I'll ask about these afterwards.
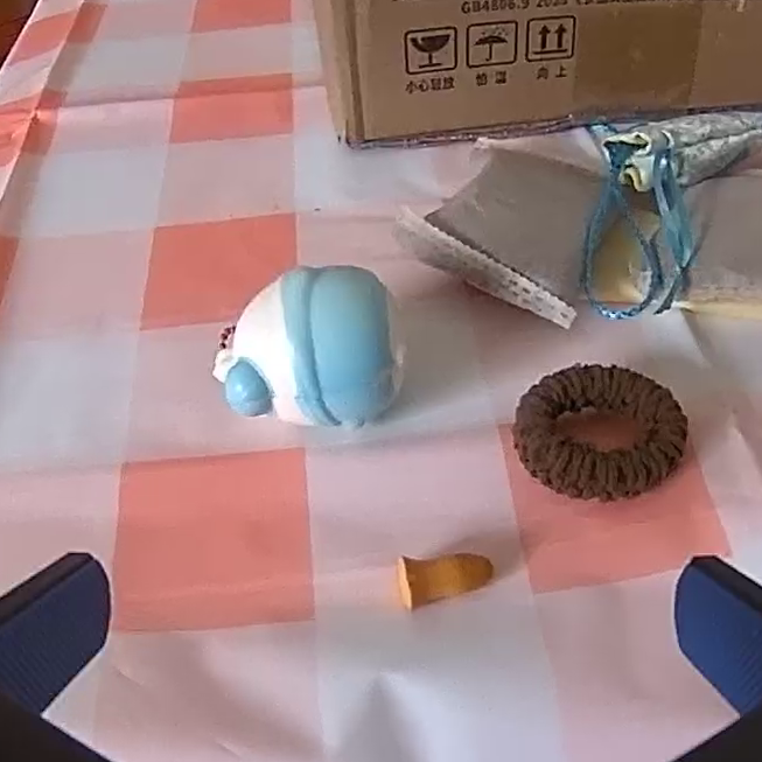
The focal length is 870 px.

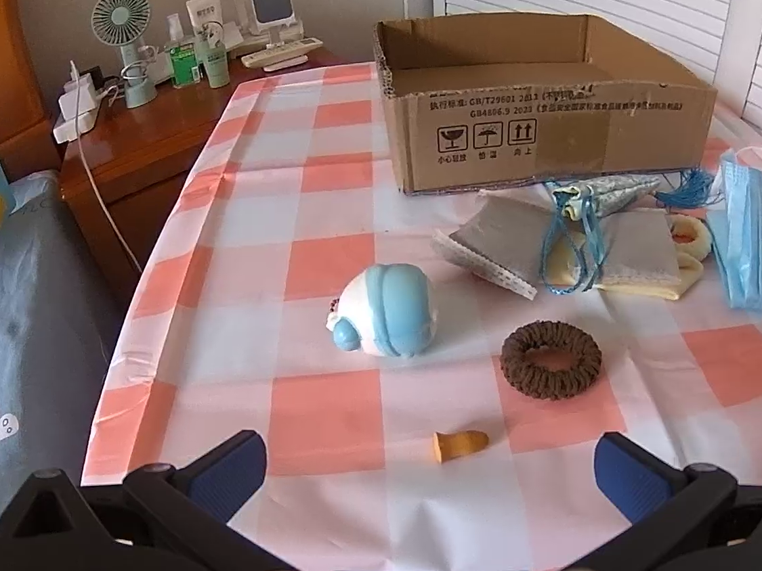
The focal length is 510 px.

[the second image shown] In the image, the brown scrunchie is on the right.
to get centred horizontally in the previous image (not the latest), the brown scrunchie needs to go left.
